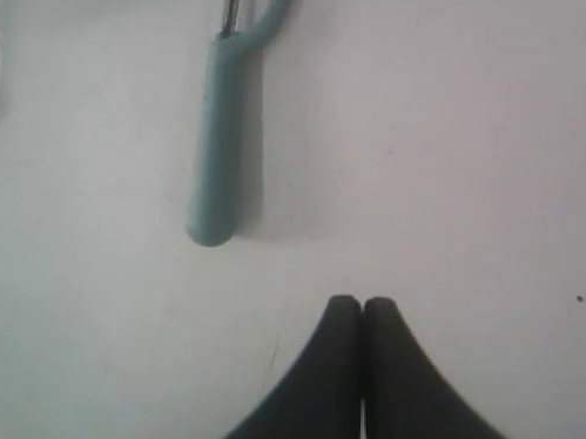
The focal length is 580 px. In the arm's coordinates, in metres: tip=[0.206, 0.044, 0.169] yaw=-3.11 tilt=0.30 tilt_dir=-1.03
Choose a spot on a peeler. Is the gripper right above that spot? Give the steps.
Peeler: pixel (234, 49)
Going straight down, the gripper lands at: (401, 222)
Error right in the picture ≈ -0.082 m
Error up in the picture ≈ 0.081 m
Picture right, in the arm's axes = (cos(yaw), sin(yaw)) = (cos(-3.11), sin(-3.11)) = (-1.000, -0.032)
Picture up, in the arm's axes = (-sin(yaw), cos(yaw)) = (0.032, -1.000)
Move = error right × picture right + error up × picture up = -0.082 × (-1.000, -0.032) + 0.081 × (0.032, -1.000) = (0.085, -0.078) m
New position = tip + move = (0.206, 0.044) + (0.085, -0.078) = (0.291, -0.034) m
Length of the move = √(0.085² + (-0.078)²) = 0.115 m
Lined up (within 0.02 m)? 0.115 ≥ 0.02, so no
